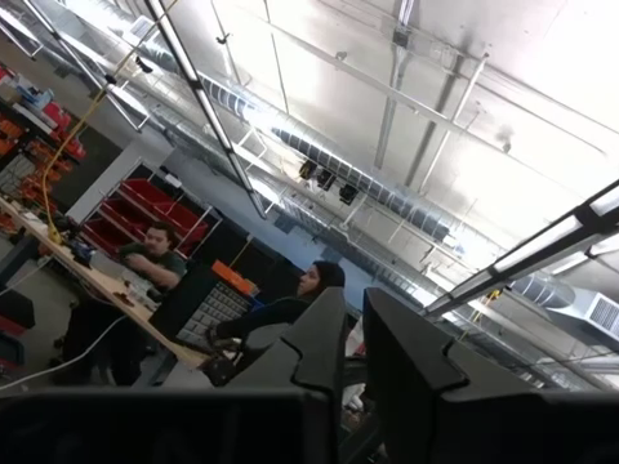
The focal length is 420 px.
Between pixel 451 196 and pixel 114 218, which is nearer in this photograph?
pixel 451 196

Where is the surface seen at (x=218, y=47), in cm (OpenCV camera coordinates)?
(-86.5, -176.8, 400.5)

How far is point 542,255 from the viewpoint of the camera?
2.49 m

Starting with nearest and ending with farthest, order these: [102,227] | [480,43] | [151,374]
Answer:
[480,43] → [151,374] → [102,227]

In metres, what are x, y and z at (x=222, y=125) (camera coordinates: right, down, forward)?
(-0.924, -1.134, 4.476)

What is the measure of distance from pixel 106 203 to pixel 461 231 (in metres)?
3.94

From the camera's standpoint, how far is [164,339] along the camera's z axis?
215.1 cm

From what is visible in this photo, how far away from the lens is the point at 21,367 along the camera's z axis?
2537 millimetres

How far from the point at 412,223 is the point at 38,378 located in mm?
3282

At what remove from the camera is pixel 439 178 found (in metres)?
3.66

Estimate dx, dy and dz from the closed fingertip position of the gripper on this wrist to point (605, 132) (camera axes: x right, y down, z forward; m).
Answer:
(1.619, -0.571, 2.136)

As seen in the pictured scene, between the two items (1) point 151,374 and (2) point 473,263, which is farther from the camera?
(2) point 473,263

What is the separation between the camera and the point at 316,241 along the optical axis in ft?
17.66

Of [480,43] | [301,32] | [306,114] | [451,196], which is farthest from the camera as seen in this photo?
[306,114]

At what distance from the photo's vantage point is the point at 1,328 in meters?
2.52

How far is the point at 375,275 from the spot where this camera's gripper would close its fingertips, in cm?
534.6

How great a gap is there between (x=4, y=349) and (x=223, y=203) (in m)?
3.07

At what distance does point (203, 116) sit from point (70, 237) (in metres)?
2.61

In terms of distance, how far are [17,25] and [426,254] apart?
17.512 ft

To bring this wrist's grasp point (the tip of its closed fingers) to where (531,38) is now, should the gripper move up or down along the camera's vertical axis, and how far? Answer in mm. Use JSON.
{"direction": "up", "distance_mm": 1009}

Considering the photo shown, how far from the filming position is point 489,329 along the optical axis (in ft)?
16.56

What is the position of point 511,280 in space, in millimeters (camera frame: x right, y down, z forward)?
(1543, 369, 3138)

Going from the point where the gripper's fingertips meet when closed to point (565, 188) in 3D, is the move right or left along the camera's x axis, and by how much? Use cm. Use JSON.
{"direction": "right", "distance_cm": 172.4}

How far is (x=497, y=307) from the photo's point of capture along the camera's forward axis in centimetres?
485.1

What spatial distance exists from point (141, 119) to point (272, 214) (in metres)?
2.08

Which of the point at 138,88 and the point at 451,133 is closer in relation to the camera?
the point at 451,133

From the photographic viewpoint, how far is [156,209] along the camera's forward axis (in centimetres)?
497.9
